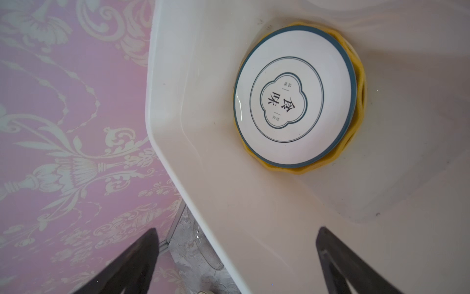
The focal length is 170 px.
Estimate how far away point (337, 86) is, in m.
0.161
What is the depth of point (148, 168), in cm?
39.2
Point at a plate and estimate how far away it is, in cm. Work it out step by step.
Pixel: (294, 93)
Opposite edges: (237, 78), (352, 115)
Size in the image = √((352 - 237)² + (115 - 78)²) = 121 px
Physical size ≈ 14.2 cm
Distance from the camera = focal length × physical size / size in the image = 170 × 14.2 / 121 = 20.0 cm
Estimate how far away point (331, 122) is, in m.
0.174
